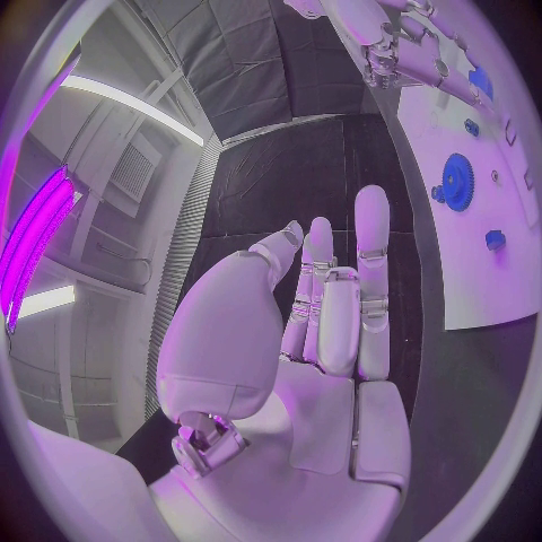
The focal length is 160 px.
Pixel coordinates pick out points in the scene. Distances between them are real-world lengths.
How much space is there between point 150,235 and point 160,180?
713 millimetres

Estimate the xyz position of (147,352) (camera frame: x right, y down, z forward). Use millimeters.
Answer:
(-1327, 683, 1204)

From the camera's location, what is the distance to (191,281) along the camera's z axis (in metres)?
0.989

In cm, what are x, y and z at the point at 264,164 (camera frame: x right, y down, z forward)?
(-6.0, -59.1, 95.3)

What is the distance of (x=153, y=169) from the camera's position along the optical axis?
158.1cm

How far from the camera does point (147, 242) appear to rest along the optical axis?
5.050 ft

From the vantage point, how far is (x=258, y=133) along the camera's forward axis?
3.526ft

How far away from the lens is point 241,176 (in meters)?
1.018

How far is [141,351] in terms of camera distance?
1241 millimetres

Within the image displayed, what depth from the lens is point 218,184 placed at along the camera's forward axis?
43.71 inches

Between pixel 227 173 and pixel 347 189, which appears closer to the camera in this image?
pixel 347 189

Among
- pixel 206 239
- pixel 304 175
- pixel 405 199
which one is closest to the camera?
pixel 405 199

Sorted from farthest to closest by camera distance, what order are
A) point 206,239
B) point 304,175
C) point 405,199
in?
point 206,239, point 304,175, point 405,199

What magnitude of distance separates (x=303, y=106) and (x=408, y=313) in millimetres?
1213

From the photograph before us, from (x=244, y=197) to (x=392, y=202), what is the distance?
0.871m

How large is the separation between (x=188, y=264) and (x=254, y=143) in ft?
3.056

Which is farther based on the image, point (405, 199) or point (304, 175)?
point (304, 175)

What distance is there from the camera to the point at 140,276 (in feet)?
4.760

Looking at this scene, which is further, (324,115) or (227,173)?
(227,173)

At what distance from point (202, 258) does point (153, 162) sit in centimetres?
174.8

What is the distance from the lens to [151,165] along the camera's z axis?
1.547 meters

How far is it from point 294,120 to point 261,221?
743 millimetres

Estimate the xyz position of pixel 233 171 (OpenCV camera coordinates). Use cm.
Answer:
(-31.3, -62.7, 107.0)
